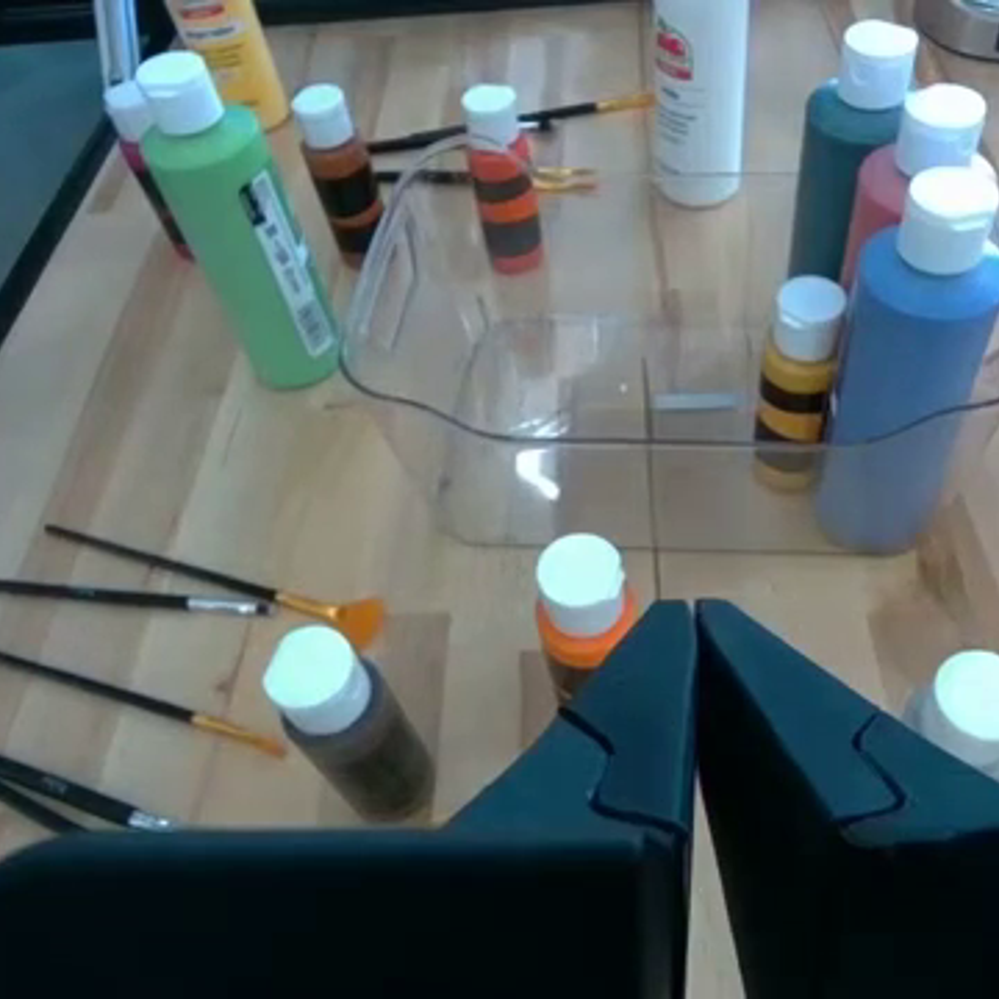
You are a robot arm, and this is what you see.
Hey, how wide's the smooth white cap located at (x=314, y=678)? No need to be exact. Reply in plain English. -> About 31 millimetres, judging by the image.
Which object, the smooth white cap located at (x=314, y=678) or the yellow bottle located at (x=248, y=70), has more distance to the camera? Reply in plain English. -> The yellow bottle, I'd say.
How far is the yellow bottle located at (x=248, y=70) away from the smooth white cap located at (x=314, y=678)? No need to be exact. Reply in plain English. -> Looks like 501 millimetres.
